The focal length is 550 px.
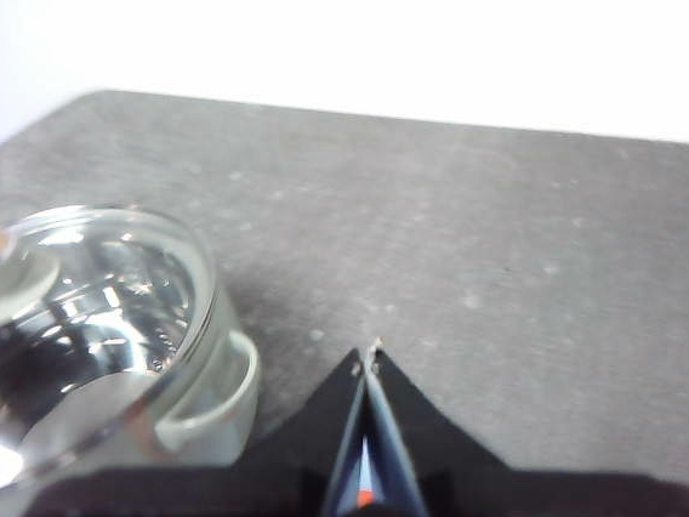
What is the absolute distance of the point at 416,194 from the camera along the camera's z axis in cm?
64.5

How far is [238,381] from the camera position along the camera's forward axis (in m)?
0.343

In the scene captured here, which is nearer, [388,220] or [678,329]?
[678,329]

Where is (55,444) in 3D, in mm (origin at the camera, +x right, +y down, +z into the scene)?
(-220, 142, 428)

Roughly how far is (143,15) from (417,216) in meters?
0.582

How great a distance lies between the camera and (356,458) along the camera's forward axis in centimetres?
10.8

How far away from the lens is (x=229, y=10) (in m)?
0.811

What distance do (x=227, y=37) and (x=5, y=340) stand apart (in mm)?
584

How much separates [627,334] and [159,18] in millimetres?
801

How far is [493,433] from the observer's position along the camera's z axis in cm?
39.8

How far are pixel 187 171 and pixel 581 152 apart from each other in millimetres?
513

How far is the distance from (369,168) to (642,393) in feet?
1.365

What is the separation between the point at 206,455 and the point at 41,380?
19.1 cm

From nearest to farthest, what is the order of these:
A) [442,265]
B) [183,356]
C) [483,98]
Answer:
[183,356], [442,265], [483,98]

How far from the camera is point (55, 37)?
97.1 cm

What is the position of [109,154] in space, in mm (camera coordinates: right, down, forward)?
(-339, -151, 810)

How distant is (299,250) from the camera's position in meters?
0.590

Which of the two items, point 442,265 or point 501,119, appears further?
point 501,119

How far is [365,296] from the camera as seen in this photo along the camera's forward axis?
0.524 meters

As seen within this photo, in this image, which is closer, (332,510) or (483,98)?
(332,510)

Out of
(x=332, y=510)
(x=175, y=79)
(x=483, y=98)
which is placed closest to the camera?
(x=332, y=510)

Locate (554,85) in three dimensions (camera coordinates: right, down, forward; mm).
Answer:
(268, -221, 690)

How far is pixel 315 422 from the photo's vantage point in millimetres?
91
